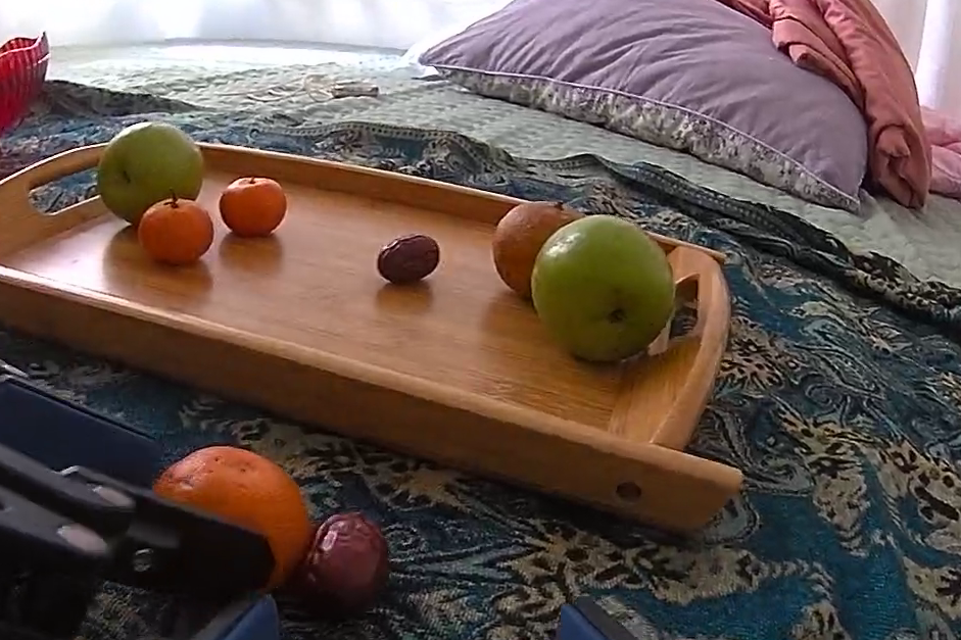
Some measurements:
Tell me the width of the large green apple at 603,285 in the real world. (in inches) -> 2.2 in
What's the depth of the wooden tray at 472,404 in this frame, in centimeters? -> 22.8 cm
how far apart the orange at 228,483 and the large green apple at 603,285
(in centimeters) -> 16.7 cm
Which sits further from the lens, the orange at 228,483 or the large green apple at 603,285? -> The large green apple
